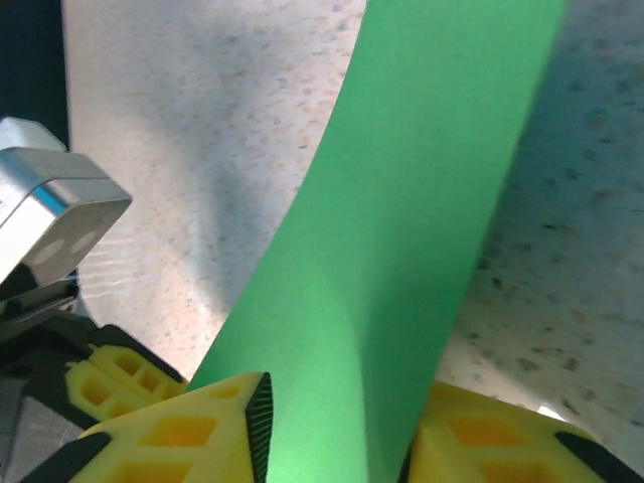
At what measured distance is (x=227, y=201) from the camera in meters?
0.206

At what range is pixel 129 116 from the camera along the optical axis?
1.068 feet

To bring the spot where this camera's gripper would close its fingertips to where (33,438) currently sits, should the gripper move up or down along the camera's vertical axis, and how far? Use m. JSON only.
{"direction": "down", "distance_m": 0.022}

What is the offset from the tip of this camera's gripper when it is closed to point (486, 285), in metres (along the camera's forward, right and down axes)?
(0.010, 0.041, -0.024)

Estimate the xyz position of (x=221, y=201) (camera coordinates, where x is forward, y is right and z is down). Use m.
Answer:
(0.212, -0.055, -0.024)

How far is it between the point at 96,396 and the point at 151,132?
8.31 inches

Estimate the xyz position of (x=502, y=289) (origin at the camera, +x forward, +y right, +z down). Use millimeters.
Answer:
(99, 45, 11)

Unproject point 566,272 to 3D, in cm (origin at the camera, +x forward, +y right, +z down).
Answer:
(8.8, 5.5, 0.6)

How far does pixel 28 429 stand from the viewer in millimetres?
115

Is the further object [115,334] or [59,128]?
[59,128]

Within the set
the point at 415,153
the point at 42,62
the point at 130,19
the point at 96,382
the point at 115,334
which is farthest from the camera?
the point at 42,62

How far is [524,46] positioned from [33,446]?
16.9 cm

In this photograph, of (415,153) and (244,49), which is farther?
(244,49)

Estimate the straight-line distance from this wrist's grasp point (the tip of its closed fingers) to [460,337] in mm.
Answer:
42

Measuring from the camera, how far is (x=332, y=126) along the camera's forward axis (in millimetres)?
127

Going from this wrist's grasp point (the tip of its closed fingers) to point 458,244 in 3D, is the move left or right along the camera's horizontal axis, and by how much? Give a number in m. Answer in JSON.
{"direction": "right", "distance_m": 0.031}

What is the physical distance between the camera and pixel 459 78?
95 millimetres

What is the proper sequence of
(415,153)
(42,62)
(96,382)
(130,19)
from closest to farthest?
(415,153) < (96,382) < (130,19) < (42,62)

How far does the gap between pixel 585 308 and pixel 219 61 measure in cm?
19.2

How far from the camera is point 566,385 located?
90 millimetres

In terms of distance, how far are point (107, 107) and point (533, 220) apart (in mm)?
409

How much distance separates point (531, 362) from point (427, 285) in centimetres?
3.2

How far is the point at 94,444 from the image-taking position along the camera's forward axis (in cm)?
6.1

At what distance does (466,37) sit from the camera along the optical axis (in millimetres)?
94

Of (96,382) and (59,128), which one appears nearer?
(96,382)

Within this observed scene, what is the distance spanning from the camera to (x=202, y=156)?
0.737 ft

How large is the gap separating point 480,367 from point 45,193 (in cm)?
12.8
